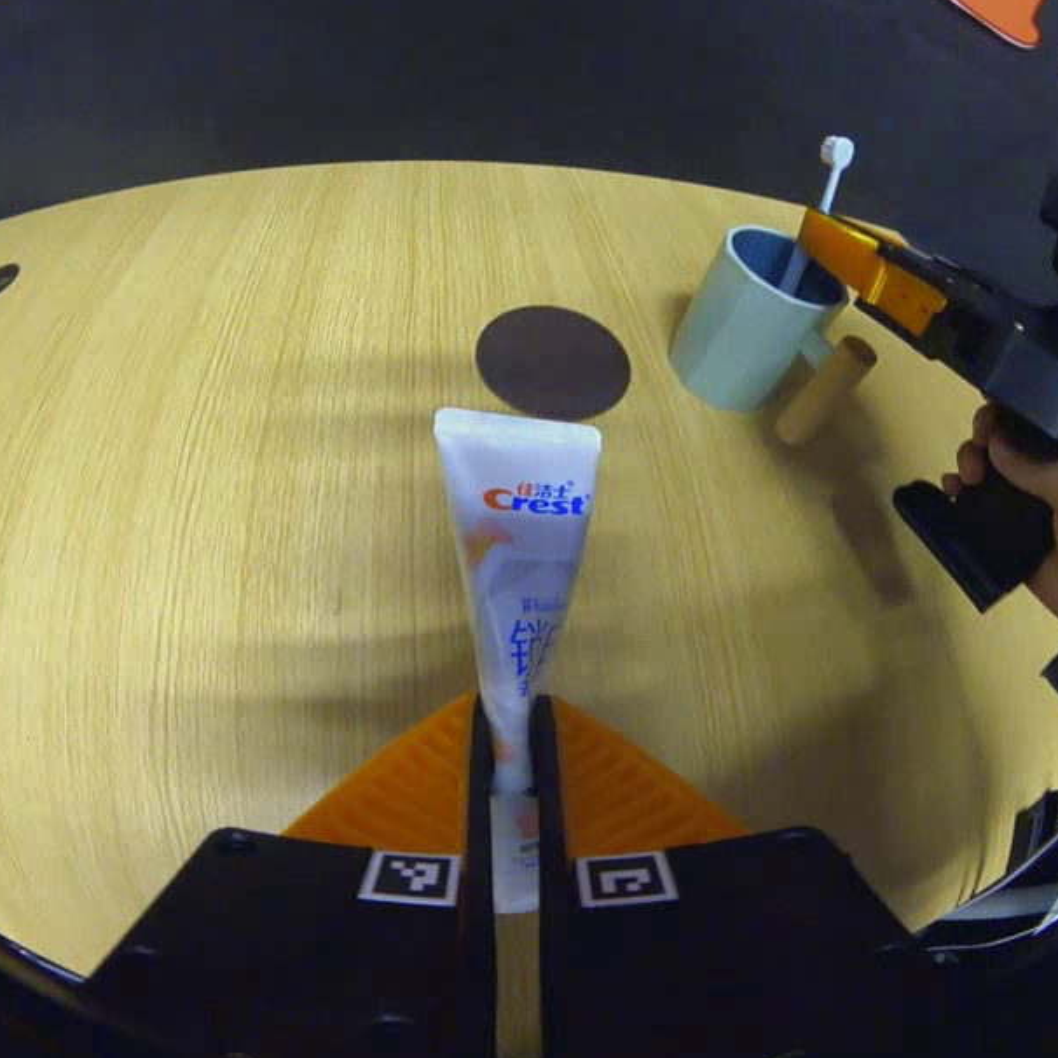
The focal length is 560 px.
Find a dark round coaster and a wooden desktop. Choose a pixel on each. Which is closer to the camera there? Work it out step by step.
Dark round coaster: at (552, 362), depth: about 34.5 cm
Wooden desktop: at (147, 522), depth: about 25.0 cm
Depths: 25.0 < 34.5
Answer: wooden desktop
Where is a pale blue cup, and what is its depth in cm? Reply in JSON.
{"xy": [742, 330], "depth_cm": 30.1}
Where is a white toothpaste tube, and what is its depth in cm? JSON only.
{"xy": [519, 522], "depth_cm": 11.7}
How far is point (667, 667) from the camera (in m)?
0.249
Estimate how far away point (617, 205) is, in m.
0.471
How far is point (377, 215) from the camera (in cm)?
41.4
